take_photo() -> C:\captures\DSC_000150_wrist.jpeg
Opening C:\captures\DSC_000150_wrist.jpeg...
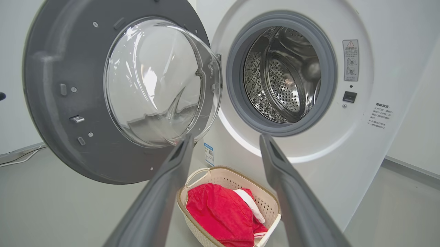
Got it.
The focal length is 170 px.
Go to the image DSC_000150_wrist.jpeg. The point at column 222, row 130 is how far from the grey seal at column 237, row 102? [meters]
about 0.126 m
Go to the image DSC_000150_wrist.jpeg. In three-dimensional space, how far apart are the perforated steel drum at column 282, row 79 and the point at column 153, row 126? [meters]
about 0.668 m
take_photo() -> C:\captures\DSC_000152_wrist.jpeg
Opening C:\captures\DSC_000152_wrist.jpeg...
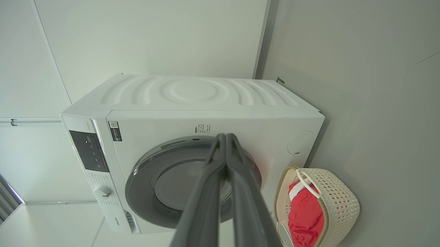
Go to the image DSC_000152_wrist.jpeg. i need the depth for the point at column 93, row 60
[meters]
about 0.708 m
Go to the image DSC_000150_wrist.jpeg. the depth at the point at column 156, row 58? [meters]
about 0.317 m
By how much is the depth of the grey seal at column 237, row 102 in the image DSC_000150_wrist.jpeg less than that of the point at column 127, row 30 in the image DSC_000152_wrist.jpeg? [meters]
0.088 m
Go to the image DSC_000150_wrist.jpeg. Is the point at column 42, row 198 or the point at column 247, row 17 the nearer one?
the point at column 247, row 17
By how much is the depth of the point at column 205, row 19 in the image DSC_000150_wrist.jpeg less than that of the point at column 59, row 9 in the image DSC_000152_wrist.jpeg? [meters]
0.081 m
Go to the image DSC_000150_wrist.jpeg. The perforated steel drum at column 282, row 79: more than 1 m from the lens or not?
no
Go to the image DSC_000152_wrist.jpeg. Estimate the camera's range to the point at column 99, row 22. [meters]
about 0.632 m
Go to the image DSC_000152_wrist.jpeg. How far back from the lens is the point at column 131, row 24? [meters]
about 0.648 m
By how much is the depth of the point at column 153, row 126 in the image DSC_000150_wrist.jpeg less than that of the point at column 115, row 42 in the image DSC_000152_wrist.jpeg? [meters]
0.331 m
